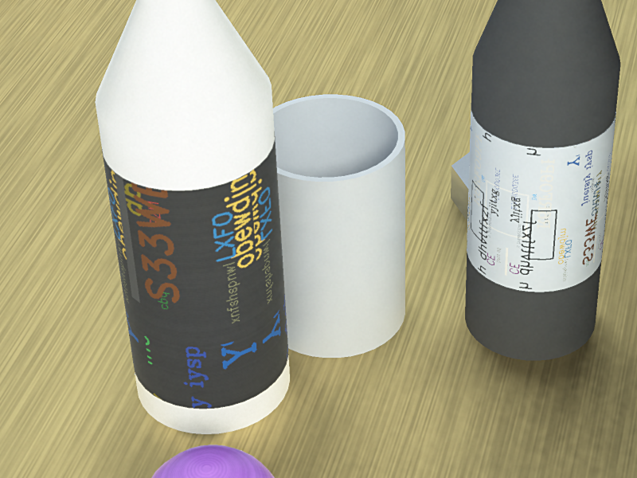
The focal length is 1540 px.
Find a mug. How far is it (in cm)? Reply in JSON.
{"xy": [341, 223], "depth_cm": 65.1}
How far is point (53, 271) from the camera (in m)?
0.754
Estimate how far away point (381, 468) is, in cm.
64.3
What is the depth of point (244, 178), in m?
0.591
